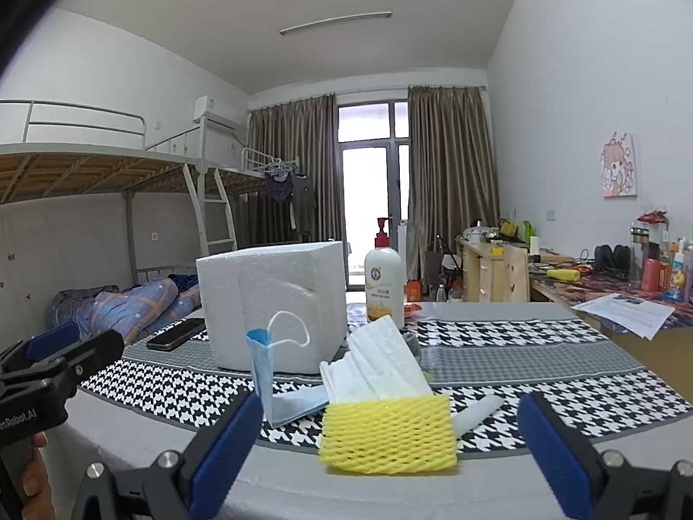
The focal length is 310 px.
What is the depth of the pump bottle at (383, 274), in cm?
53.7
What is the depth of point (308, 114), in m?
3.470
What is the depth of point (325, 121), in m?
3.494
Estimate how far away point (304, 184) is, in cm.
347.8
